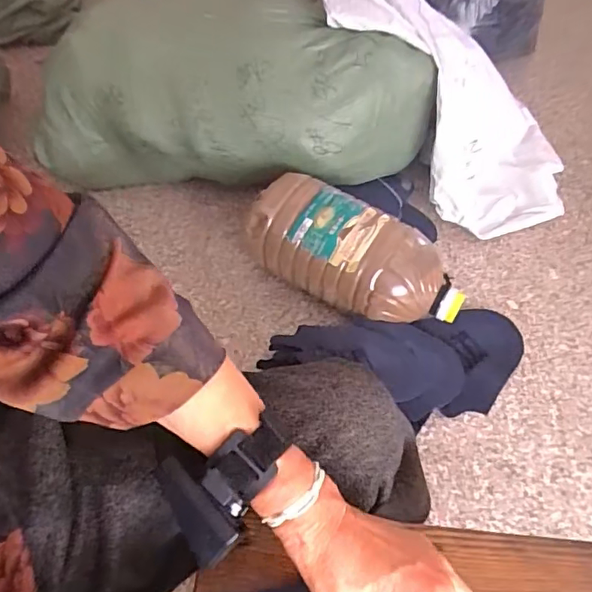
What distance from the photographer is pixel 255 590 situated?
360 mm

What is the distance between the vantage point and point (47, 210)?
0.275m

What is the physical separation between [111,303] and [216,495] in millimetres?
135

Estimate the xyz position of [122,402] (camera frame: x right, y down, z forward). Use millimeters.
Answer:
(-105, 64, 319)

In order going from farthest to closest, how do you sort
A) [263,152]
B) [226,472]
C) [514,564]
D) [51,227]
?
[263,152] > [514,564] > [226,472] > [51,227]

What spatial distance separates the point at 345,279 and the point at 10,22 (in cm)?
123.6

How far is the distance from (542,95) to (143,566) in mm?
1425

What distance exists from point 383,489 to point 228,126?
73.2cm

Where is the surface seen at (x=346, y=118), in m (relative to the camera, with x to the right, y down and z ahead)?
(0.091, -0.316, 0.915)

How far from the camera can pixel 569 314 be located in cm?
98.4

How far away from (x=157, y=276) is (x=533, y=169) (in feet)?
3.335

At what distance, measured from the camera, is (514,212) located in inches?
42.93

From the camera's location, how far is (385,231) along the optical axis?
2.797ft

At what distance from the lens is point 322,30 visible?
88.4 centimetres

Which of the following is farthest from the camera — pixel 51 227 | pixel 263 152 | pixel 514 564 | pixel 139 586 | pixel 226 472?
pixel 263 152

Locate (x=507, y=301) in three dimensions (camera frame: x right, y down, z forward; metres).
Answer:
(0.407, 0.010, 0.989)

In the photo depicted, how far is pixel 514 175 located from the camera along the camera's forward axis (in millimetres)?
1116

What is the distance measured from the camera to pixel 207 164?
3.285 feet

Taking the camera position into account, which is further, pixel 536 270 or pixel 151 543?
pixel 536 270

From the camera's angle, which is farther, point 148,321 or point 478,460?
point 478,460

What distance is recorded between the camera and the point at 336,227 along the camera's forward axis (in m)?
0.873

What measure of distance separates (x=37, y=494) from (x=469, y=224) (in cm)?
92.8

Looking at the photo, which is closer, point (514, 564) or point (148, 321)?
point (148, 321)
